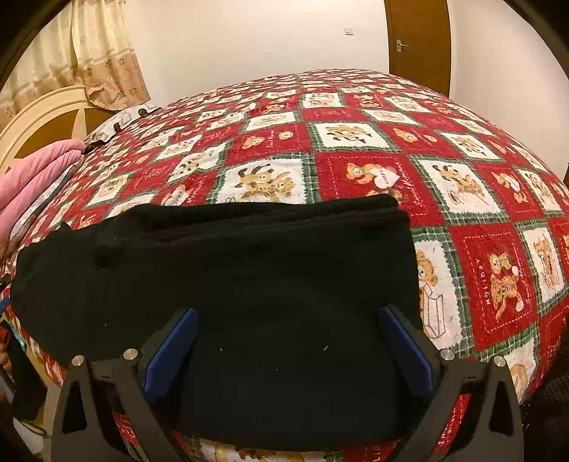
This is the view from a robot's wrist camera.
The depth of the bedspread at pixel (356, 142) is 21 centimeters.
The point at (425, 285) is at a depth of 12 centimeters.
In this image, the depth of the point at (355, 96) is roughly 39 centimeters.
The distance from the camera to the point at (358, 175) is 17 centimeters.
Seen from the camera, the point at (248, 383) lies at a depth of 8 centimeters.
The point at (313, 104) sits 35 centimeters from the camera.
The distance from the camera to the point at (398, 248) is 11 centimeters.
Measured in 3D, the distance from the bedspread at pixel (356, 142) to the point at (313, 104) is 21 centimeters.
